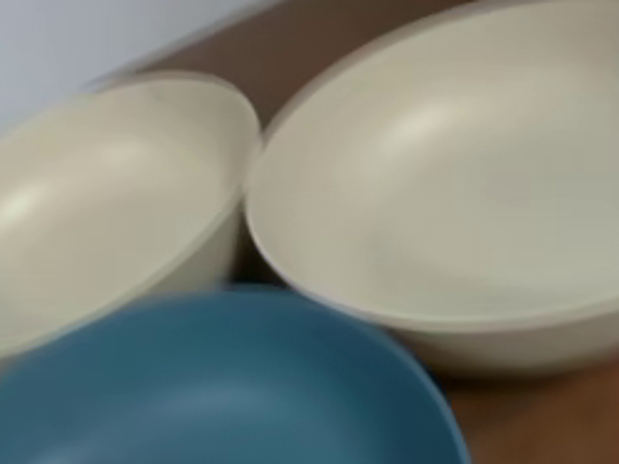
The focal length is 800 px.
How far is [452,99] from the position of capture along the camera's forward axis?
38.8 centimetres

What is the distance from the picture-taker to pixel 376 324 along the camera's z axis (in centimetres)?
25.4

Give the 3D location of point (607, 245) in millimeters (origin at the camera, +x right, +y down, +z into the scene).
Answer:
(114, 6, 310)

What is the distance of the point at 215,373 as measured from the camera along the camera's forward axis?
0.285 m

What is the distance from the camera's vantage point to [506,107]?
384 mm

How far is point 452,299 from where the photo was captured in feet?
1.021

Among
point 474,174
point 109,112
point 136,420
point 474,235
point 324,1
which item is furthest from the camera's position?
point 324,1

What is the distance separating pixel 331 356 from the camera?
10.14 inches

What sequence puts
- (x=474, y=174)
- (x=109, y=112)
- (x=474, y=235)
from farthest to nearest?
(x=109, y=112) → (x=474, y=174) → (x=474, y=235)

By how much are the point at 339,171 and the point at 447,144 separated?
5.7 cm

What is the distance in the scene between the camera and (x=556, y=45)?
1.226 ft

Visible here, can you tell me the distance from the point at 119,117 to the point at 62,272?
9.7cm

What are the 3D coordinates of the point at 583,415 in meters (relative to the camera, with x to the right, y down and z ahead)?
(0.087, 0.059, 0.253)

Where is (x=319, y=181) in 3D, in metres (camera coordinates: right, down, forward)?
(0.004, -0.022, 0.355)

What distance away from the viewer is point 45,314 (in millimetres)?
383

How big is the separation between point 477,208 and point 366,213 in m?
0.048

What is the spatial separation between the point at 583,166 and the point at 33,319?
0.862 ft

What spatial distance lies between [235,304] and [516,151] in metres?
0.165

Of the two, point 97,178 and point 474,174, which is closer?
point 474,174

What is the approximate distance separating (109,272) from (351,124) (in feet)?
0.452

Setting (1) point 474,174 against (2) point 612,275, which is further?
(1) point 474,174

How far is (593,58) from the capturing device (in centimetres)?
36.6

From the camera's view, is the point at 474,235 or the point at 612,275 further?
the point at 474,235
